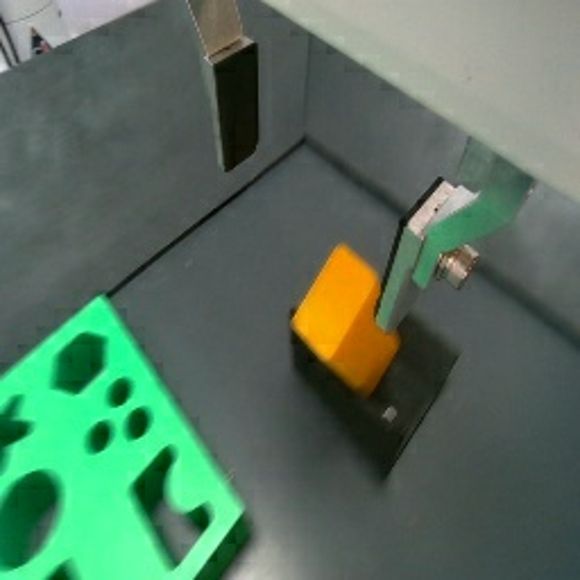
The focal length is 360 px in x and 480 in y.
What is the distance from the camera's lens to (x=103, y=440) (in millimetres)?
312

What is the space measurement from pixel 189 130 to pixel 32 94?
0.566 feet

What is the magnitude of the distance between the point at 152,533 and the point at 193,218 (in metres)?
0.300

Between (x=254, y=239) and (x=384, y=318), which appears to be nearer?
(x=384, y=318)

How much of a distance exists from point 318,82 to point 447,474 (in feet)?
1.439

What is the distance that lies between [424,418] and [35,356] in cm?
37.7

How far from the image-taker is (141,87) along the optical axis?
441 mm

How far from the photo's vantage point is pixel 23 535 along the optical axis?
11.72 inches

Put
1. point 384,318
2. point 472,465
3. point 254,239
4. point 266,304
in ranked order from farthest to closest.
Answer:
1. point 254,239
2. point 266,304
3. point 472,465
4. point 384,318

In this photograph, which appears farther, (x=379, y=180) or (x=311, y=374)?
(x=379, y=180)

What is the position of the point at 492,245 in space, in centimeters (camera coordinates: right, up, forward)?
(24.3, 4.0, 40.8)

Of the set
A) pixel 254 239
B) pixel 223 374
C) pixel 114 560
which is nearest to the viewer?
pixel 114 560

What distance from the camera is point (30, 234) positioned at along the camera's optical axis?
1.279 feet

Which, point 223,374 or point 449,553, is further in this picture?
point 223,374

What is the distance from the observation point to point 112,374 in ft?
1.062

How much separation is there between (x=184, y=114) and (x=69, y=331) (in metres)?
0.250

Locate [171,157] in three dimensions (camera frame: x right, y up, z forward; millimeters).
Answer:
(-145, 131, 459)

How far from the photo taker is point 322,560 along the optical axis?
0.941ft

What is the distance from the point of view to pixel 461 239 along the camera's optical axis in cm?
9.7

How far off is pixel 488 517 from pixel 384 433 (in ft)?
0.361

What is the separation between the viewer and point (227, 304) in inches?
16.49

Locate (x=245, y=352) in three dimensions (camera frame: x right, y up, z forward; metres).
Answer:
(-0.040, -0.049, 0.386)

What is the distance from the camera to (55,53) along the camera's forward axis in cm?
39.9
